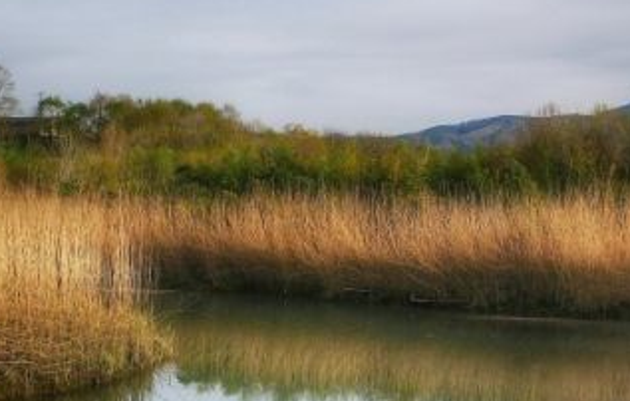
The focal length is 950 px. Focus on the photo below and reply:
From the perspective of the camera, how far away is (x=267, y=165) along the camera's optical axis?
2131cm

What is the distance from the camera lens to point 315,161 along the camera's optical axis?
69.9 feet

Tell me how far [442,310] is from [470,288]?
0.50 metres

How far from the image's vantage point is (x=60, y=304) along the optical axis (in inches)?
351

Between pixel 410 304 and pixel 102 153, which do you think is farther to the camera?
pixel 102 153

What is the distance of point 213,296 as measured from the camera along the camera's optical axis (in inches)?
604

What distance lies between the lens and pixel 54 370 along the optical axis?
8610 millimetres

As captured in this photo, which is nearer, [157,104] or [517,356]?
[517,356]

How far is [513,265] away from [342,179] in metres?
7.26

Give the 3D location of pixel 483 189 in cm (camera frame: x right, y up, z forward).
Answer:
(321, 20, 1792)

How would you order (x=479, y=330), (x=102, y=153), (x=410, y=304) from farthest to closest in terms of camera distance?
(x=102, y=153) → (x=410, y=304) → (x=479, y=330)

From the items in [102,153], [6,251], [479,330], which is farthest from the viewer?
[102,153]

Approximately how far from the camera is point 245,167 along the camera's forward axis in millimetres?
21431

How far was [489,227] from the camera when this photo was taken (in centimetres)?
1311

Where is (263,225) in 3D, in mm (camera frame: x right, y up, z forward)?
(-823, -401, 15689)

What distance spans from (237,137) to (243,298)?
2051 cm

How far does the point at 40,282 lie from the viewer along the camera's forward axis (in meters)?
8.80

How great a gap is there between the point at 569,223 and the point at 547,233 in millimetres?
331

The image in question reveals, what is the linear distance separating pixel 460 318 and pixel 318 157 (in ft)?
31.7

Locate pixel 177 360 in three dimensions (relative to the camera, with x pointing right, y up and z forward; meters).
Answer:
(-1.42, -1.68, 10.29)

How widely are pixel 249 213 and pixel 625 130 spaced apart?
9.28m

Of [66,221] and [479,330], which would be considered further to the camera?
[479,330]

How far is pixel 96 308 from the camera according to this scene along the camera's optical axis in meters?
9.32
